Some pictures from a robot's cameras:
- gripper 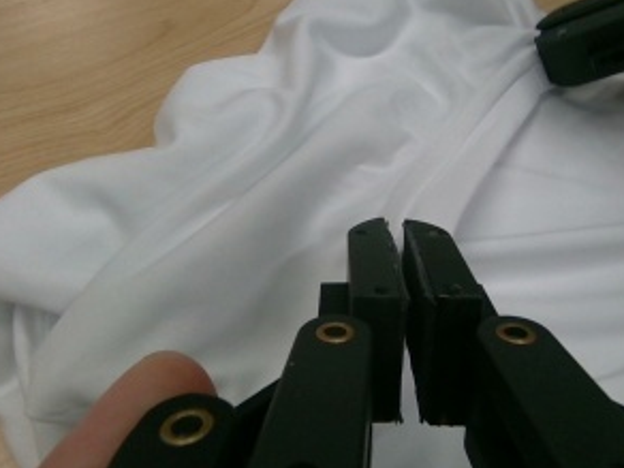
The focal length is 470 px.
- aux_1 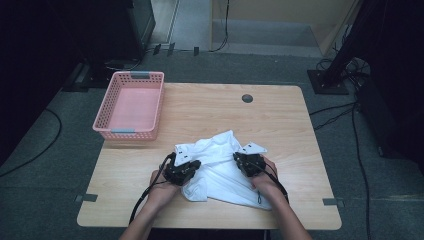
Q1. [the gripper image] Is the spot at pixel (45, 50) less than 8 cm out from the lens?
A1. no

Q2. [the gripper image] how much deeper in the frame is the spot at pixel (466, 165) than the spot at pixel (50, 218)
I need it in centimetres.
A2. 3.1

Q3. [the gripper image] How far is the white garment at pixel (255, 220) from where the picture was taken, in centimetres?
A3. 12.5

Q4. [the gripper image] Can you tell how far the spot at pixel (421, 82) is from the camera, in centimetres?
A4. 18.1

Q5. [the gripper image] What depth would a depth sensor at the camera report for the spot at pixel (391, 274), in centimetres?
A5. 8.2

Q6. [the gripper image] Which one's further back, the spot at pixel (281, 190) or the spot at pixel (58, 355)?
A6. spot at pixel (281, 190)

